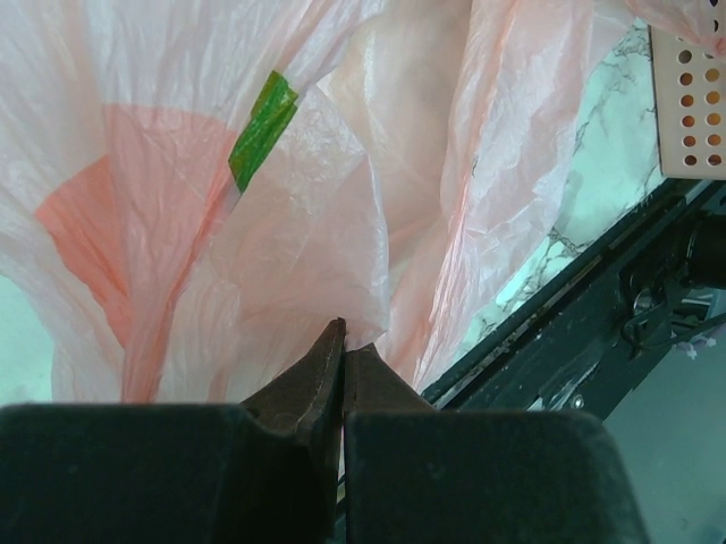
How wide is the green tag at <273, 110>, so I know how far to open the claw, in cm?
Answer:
1.3 cm
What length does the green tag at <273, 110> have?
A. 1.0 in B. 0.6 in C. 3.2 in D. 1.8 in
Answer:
D. 1.8 in
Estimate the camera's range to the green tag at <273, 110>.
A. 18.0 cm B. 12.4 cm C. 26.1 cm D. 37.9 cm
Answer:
A. 18.0 cm
